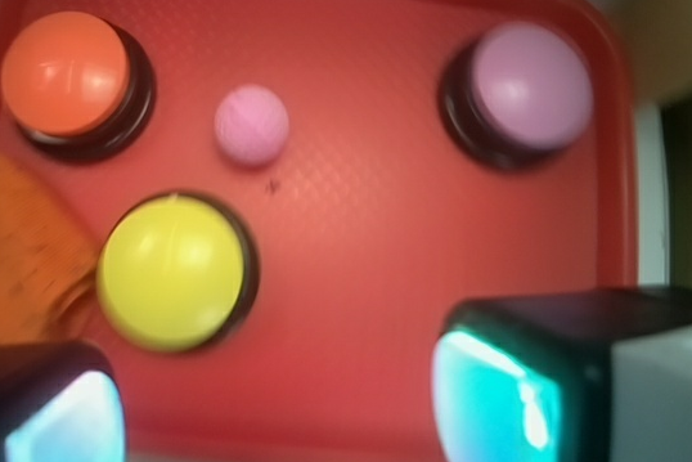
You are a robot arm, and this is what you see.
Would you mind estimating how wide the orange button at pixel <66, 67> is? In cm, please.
7.0 centimetres
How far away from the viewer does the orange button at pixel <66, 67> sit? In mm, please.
217 millimetres
